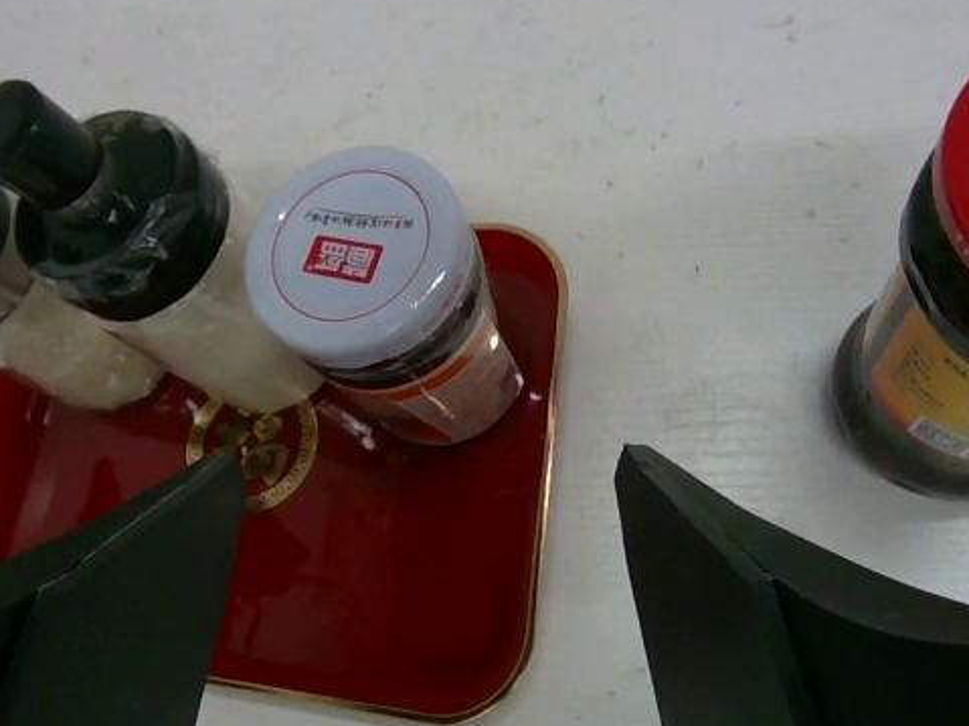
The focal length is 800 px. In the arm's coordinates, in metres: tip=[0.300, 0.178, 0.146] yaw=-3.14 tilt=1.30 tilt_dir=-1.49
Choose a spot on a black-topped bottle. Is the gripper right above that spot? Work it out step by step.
Black-topped bottle: at (130, 225)
Going straight down, the gripper lands at: (541, 566)
Gap right in the picture ≈ -0.085 m
Gap up in the picture ≈ 0.076 m
Picture right, in the arm's axes = (cos(yaw), sin(yaw)) = (cos(-3.14), sin(-3.14)) = (-1.000, -0.002)
Picture up, in the arm's axes = (-sin(yaw), cos(yaw)) = (0.002, -1.000)
Move = gap right × picture right + gap up × picture up = -0.085 × (-1.000, -0.002) + 0.076 × (0.002, -1.000) = (0.085, -0.076) m
New position = tip + move = (0.300, 0.178) + (0.085, -0.076) = (0.385, 0.102) m
Distance to move = √(0.085² + (-0.076)²) = 0.114 m
Lined up (within 0.02 m)? 0.114 ≥ 0.02, so no
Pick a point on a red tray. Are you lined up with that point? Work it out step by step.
Red tray: at (391, 555)
Going straight down, the gripper lands at: (541, 566)
Gap right in the picture ≈ -0.055 m
Gap up in the picture ≈ 0.009 m
Picture right, in the arm's axes = (cos(yaw), sin(yaw)) = (cos(-3.14), sin(-3.14)) = (-1.000, -0.002)
Picture up, in the arm's axes = (-sin(yaw), cos(yaw)) = (0.002, -1.000)
Move = gap right × picture right + gap up × picture up = -0.055 × (-1.000, -0.002) + 0.009 × (0.002, -1.000) = (0.055, -0.009) m
New position = tip + move = (0.300, 0.178) + (0.055, -0.009) = (0.355, 0.169) m
Distance to move = √(0.055² + (-0.009)²) = 0.056 m
Lined up (within 0.02 m)? 0.056 ≥ 0.02, so no
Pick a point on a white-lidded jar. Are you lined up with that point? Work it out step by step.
White-lidded jar: at (363, 261)
Going straight down, the gripper lands at: (541, 566)
Gap right in the picture ≈ -0.026 m
Gap up in the picture ≈ 0.064 m
Picture right, in the arm's axes = (cos(yaw), sin(yaw)) = (cos(-3.14), sin(-3.14)) = (-1.000, -0.002)
Picture up, in the arm's axes = (-sin(yaw), cos(yaw)) = (0.002, -1.000)
Move = gap right × picture right + gap up × picture up = -0.026 × (-1.000, -0.002) + 0.064 × (0.002, -1.000) = (0.026, -0.064) m
New position = tip + move = (0.300, 0.178) + (0.026, -0.064) = (0.326, 0.114) m
Distance to move = √(0.026² + (-0.064)²) = 0.069 m
Lined up (within 0.02 m)? 0.069 ≥ 0.02, so no
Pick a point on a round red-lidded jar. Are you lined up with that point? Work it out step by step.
Round red-lidded jar: at (965, 377)
Going straight down, the gripper lands at: (541, 566)
Gap right in the picture ≈ 0.106 m
Gap up in the picture ≈ 0.021 m
Picture right, in the arm's axes = (cos(yaw), sin(yaw)) = (cos(-3.14), sin(-3.14)) = (-1.000, -0.002)
Picture up, in the arm's axes = (-sin(yaw), cos(yaw)) = (0.002, -1.000)
Move = gap right × picture right + gap up × picture up = 0.106 × (-1.000, -0.002) + 0.021 × (0.002, -1.000) = (-0.106, -0.021) m
New position = tip + move = (0.300, 0.178) + (-0.106, -0.021) = (0.194, 0.157) m
Distance to move = √((-0.106)² + (-0.021)²) = 0.108 m
Lined up (within 0.02 m)? 0.108 ≥ 0.02, so no
